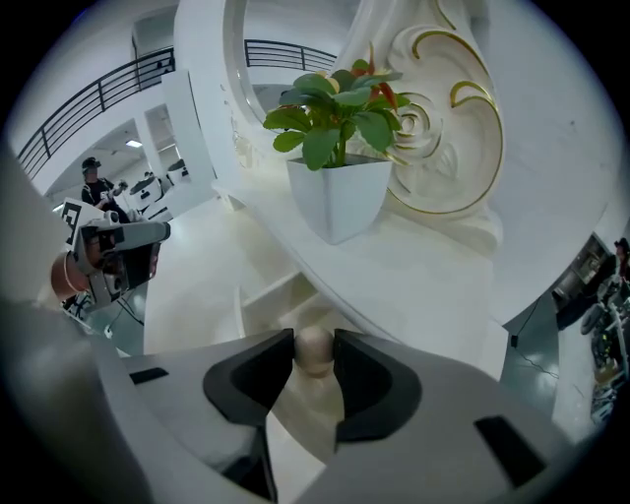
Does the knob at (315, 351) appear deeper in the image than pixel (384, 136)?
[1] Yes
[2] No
1

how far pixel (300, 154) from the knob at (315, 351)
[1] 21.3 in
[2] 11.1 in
2

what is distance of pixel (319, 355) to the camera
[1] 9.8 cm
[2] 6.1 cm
1

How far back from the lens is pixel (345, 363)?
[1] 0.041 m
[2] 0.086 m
2

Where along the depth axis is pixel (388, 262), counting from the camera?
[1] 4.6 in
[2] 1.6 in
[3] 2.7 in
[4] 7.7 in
1

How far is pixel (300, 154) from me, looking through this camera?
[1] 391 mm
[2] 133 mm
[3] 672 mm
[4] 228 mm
4

